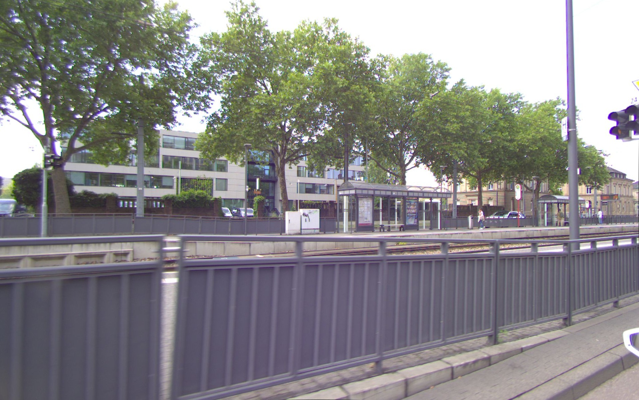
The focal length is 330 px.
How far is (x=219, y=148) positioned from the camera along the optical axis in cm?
2503

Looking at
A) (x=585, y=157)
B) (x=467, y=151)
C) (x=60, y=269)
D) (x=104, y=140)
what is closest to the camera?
(x=60, y=269)

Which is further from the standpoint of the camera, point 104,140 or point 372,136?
point 372,136

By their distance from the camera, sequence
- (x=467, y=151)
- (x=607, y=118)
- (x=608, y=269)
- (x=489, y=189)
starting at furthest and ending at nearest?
1. (x=489, y=189)
2. (x=467, y=151)
3. (x=607, y=118)
4. (x=608, y=269)

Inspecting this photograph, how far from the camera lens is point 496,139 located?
38.4 m

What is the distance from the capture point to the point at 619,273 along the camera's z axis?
4.84 meters

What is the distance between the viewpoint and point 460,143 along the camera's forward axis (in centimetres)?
2834

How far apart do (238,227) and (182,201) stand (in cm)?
1837

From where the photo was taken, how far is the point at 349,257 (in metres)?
12.0

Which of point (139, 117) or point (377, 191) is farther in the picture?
point (139, 117)

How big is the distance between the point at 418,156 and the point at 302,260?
120ft

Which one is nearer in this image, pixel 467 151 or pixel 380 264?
pixel 380 264

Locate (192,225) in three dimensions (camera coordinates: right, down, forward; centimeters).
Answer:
(-628, 106, 1594)

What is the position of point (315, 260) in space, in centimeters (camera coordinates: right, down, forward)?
(-23, 191, 1132)

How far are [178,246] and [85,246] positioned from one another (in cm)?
270

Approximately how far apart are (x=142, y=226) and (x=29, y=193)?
1985cm

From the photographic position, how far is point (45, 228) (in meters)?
13.0

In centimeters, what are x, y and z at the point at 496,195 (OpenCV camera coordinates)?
(3301, -134, 6193)

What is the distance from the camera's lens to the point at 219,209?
113 feet

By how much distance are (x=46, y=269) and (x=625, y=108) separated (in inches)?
550

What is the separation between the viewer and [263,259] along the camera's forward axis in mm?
10716

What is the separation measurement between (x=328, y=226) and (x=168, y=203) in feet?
64.1

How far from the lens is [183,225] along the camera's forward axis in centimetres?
1569
